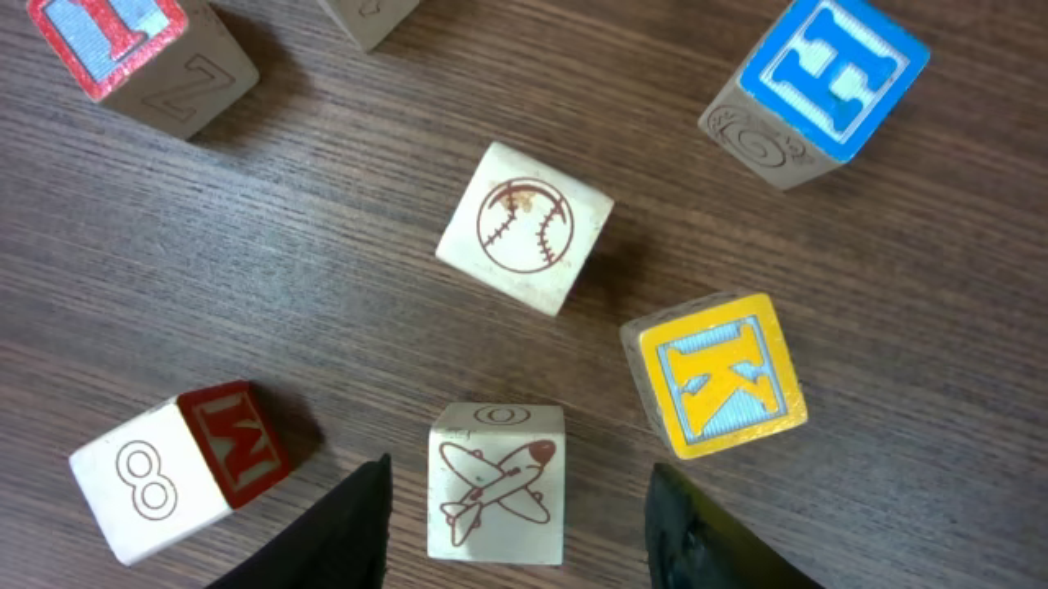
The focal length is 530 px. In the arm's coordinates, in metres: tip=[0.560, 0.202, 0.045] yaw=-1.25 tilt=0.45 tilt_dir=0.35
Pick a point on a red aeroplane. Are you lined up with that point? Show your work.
Red aeroplane: at (495, 480)
Where the gripper would land: (519, 456)
Gap right in the image ≈ -0.006 m
Gap up in the image ≈ -0.004 m
Image right, in the arm's axes = (cos(yaw), sin(yaw)) = (cos(-1.25), sin(-1.25)) = (0.315, -0.949)
Image up, in the arm's axes = (-sin(yaw), cos(yaw)) = (0.949, 0.315)
Move = gap right * image right + gap up * image up = -0.006 * (0.315, -0.949) + (-0.004) * (0.949, 0.315) = (-0.006, 0.004) m
Goal = tip + move = (0.560, 0.202) + (-0.006, 0.004) = (0.554, 0.206) m
Distance to move = sqrt((-0.006)^2 + 0.004^2) = 0.007 m
Lined up (within 0.02 m)? 0.007 < 0.02, so yes
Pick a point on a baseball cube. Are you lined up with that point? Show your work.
Baseball cube: at (524, 226)
Where the gripper would land: (519, 456)
Gap right in the image ≈ 0.001 m
Gap up in the image ≈ 0.050 m
Image right, in the arm's axes = (cos(yaw), sin(yaw)) = (cos(-1.25), sin(-1.25)) = (0.315, -0.949)
Image up, in the arm's axes = (-sin(yaw), cos(yaw)) = (0.949, 0.315)
Move = gap right * image right + gap up * image up = 0.001 * (0.315, -0.949) + 0.050 * (0.949, 0.315) = (0.048, 0.015) m
Goal = tip + move = (0.560, 0.202) + (0.048, 0.015) = (0.608, 0.217) m
Distance to move = sqrt(0.048^2 + 0.015^2) = 0.050 m
Lined up (within 0.02 m)? 0.050 >= 0.02, so no
